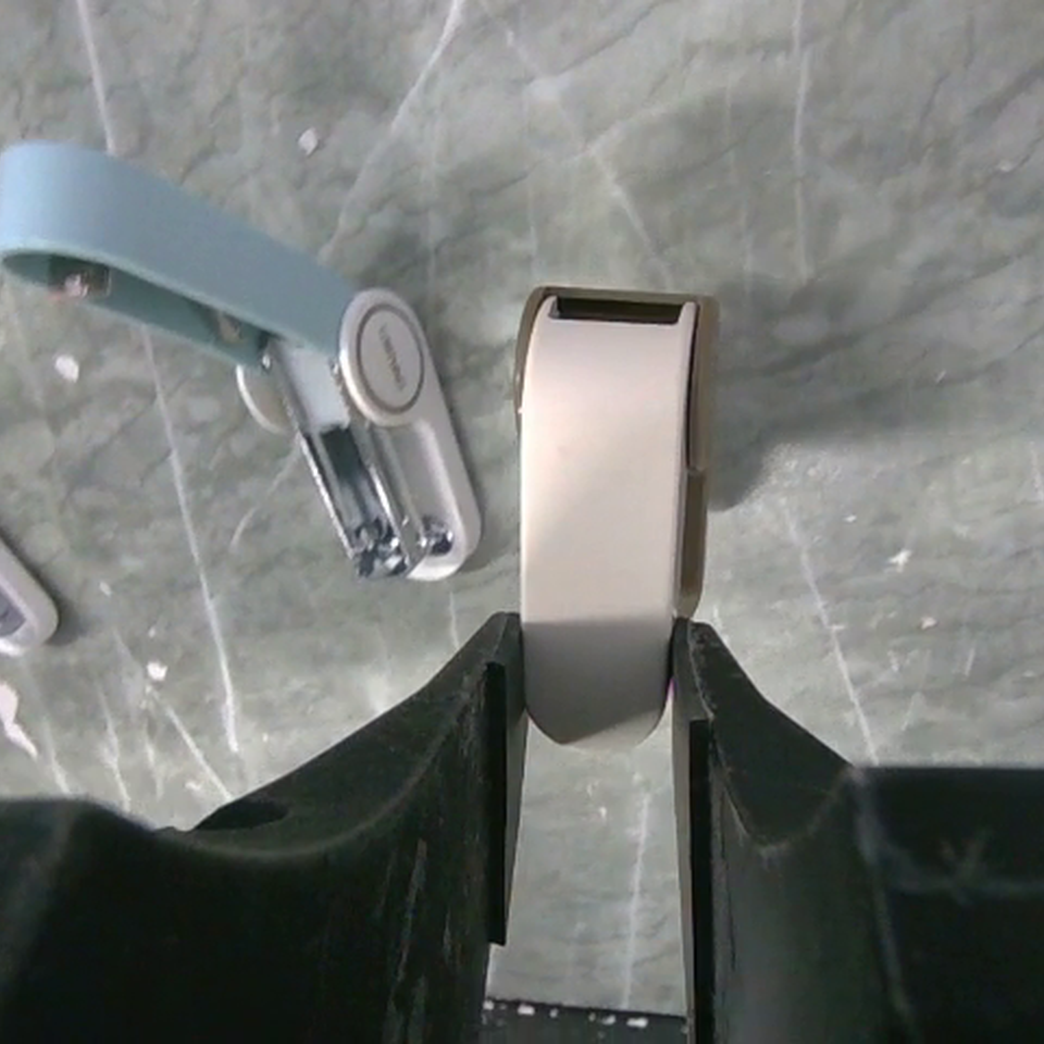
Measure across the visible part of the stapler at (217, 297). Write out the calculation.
True size ≈ 10.5 cm
Endpoints: (35, 142), (480, 522)
Size in the image = √((480 - 35)² + (522 - 142)²) = 585 px
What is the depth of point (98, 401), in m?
0.232
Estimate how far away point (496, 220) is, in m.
0.176
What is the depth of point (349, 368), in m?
0.170
